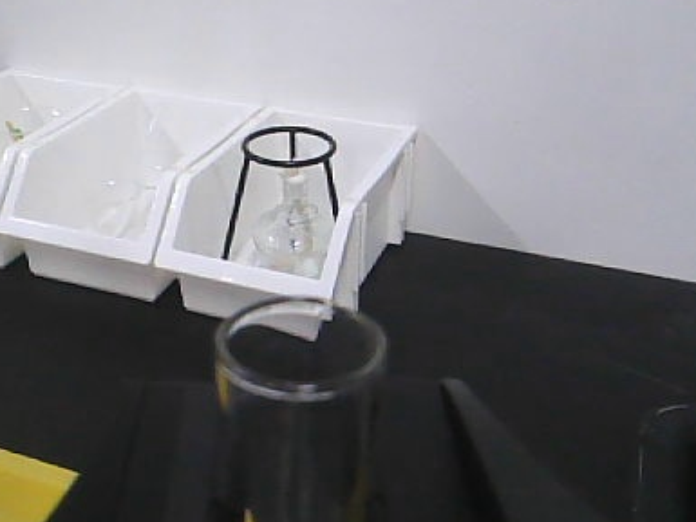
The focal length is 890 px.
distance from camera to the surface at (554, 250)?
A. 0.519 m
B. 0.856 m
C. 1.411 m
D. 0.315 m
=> B. 0.856 m
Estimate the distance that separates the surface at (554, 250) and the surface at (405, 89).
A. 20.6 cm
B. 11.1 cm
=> A. 20.6 cm
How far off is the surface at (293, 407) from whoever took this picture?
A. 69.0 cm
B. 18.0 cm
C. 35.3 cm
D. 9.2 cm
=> D. 9.2 cm
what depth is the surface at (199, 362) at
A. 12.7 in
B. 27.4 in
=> B. 27.4 in
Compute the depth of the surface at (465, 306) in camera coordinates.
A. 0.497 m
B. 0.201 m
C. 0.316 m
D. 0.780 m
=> D. 0.780 m
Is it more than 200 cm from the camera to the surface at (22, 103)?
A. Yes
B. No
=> B. No
